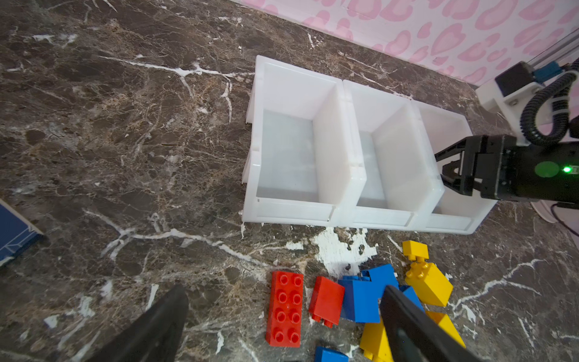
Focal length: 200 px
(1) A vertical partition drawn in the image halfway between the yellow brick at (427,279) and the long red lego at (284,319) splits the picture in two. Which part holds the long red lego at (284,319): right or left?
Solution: Left
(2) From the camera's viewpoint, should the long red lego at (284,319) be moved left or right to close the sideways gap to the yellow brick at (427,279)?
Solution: Right
